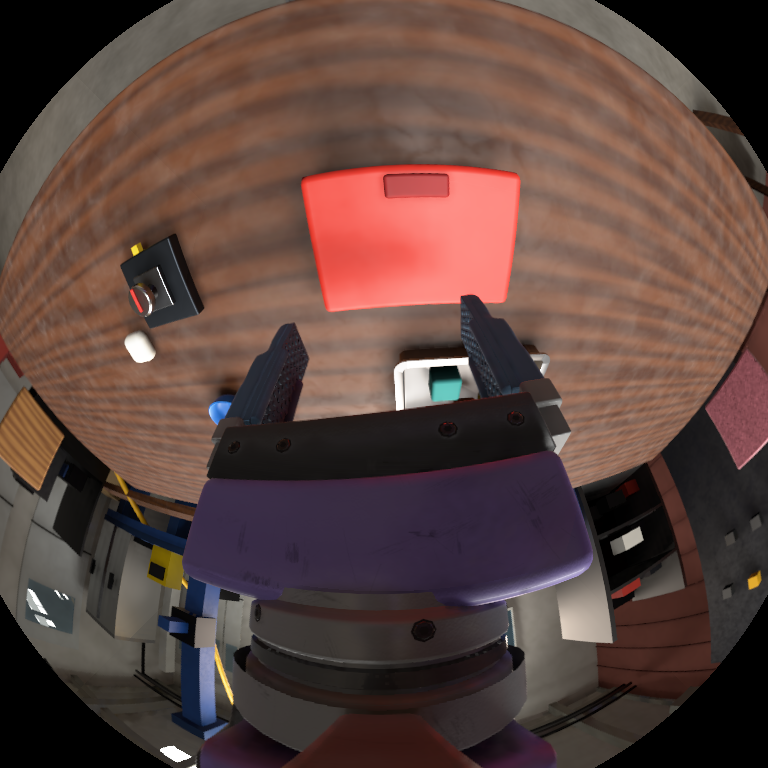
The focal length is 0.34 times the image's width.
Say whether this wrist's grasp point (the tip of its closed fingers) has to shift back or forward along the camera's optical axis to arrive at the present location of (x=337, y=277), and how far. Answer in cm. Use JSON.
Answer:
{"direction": "forward", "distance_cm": 6.6}

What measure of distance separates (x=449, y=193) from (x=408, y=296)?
0.100m

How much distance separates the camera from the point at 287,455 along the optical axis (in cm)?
6.4

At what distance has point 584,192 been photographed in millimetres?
179

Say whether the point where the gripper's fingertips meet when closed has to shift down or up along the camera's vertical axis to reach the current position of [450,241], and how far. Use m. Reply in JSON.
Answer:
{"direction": "up", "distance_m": 0.086}

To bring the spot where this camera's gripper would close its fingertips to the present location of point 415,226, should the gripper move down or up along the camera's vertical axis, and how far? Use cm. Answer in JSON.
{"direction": "up", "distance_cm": 9.4}

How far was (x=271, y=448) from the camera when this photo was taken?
6.6 centimetres

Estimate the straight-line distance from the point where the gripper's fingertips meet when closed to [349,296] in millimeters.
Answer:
97

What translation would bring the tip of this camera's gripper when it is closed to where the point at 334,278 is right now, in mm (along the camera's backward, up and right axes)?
(-67, 60, -41)

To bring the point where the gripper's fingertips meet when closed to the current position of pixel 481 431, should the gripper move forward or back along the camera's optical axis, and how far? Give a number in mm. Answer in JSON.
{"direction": "back", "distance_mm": 90}

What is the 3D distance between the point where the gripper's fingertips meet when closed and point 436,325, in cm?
18.3

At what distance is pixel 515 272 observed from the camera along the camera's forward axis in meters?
0.262

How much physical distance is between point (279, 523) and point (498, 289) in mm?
250

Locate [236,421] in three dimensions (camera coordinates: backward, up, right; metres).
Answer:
(-0.089, -0.014, -0.056)

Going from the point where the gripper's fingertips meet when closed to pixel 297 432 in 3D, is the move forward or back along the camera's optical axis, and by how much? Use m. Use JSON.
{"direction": "back", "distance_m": 0.081}

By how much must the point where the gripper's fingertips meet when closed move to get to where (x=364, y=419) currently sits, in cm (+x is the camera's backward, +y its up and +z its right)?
(8.1, -4.2, -0.2)

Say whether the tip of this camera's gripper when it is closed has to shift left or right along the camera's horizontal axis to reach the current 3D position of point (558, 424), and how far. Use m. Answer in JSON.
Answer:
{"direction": "right", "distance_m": 0.055}

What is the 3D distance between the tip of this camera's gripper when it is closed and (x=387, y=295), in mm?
93

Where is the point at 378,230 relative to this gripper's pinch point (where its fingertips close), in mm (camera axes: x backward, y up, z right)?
(-38, 91, -2)

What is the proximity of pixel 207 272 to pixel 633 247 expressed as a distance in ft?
1.831
